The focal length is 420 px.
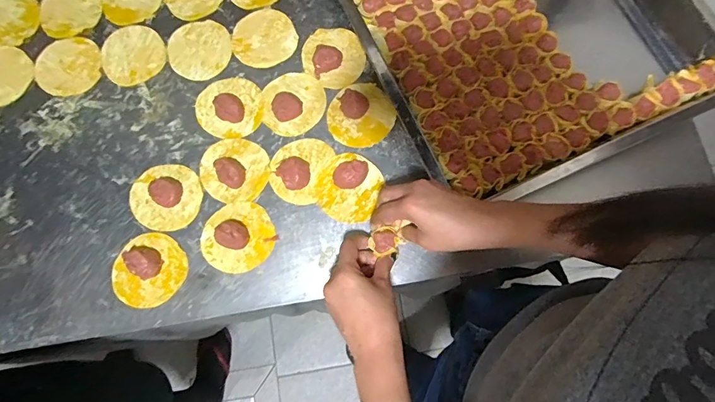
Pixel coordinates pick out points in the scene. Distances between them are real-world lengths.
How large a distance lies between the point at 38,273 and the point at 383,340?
40.5cm

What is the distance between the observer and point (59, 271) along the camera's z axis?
48.6 centimetres

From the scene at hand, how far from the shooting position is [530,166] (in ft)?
1.587

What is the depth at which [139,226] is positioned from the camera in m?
0.500

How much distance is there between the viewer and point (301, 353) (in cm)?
125.7

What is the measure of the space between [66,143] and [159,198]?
0.146 m

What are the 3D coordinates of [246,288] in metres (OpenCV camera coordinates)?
(-0.128, 0.101, 0.485)

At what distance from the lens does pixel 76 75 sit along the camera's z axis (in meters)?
0.545

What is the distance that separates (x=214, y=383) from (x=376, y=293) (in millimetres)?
908

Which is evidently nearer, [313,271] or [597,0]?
[313,271]

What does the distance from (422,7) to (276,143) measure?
0.250 meters

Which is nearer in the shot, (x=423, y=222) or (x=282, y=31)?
(x=423, y=222)

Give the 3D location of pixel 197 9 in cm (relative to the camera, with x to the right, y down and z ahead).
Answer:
(-21.4, -25.6, 56.5)

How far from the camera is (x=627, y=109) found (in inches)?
19.47

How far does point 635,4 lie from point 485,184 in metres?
0.335

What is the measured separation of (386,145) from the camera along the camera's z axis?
1.713 feet

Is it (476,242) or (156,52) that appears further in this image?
(156,52)

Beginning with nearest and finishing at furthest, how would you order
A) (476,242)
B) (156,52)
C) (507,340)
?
(507,340) → (476,242) → (156,52)

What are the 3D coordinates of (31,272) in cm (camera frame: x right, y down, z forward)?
(-37.3, 8.2, 48.4)

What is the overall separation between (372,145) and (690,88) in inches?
14.84

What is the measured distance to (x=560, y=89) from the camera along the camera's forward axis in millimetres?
500

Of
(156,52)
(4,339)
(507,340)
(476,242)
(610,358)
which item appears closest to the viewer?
(610,358)

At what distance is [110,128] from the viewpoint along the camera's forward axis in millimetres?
524
